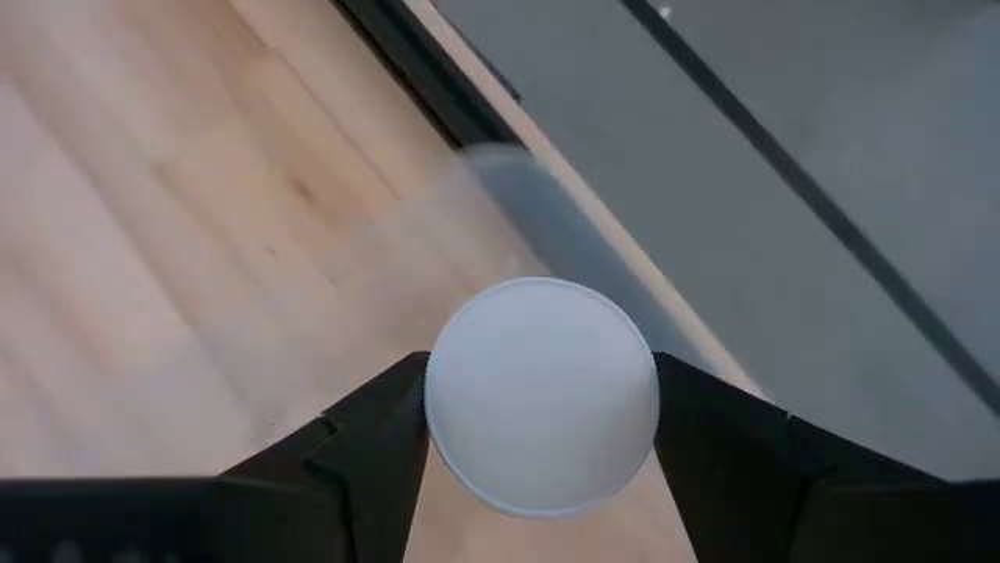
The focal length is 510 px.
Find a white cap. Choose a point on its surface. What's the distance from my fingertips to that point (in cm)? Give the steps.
Where the fingertips would meet: pixel (546, 370), depth ≈ 10.9 cm
White cap: pixel (542, 390), depth ≈ 9.6 cm
Ahead = object depth − fingertip depth = 9.6 − 10.9 = -1.3 cm
Right of the fingertips ≈ -0.2 cm
Down from the fingertips ≈ 0.2 cm
Distance = √(ahead² + right² + down²) = √((-1.3)² + (-0.2)² + 0.2²) = 1.3 cm
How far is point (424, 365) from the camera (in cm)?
9.7
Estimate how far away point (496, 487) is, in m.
0.093
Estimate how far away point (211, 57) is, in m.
0.226
